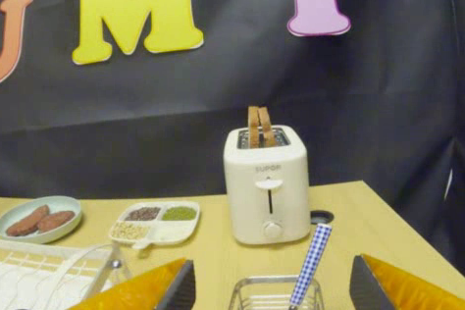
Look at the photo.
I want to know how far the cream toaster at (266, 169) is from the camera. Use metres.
0.435
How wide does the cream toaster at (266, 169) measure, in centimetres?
11.9
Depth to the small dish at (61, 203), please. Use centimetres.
60.3
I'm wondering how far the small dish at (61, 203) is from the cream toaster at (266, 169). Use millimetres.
535
